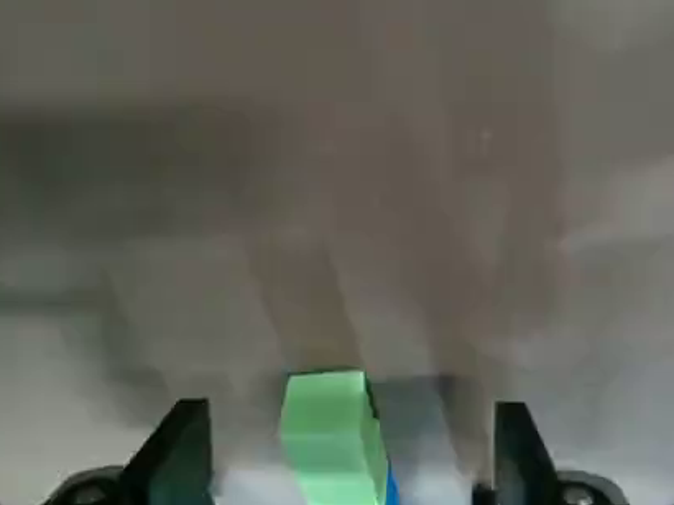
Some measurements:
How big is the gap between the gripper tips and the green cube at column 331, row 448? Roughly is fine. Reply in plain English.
Distance from the fingertips to the green cube at column 331, row 448: 10 mm.

